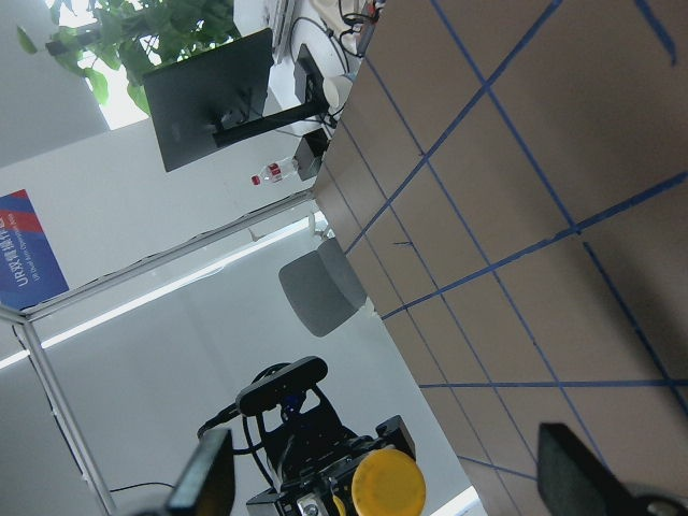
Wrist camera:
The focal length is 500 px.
Operator: My fingers need to get to the yellow button at pixel [388, 484]. Left or right, up or down, forward or back, by how much each?
Robot: 0.6 inches to the right; 4.3 inches down; 6.4 inches forward
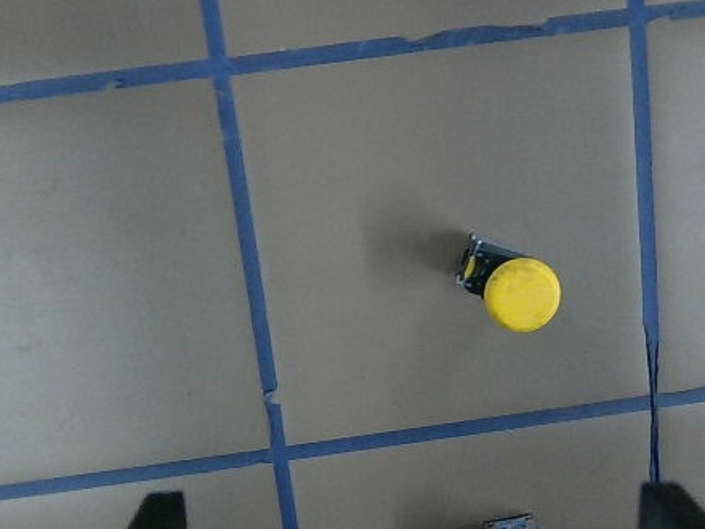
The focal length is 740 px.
Operator: My fingers need to get to the yellow button at pixel [521, 290]. Left or right, up or down, forward or back, by how much each?
Robot: 2.7 inches to the right; 0.4 inches up; 8.3 inches forward
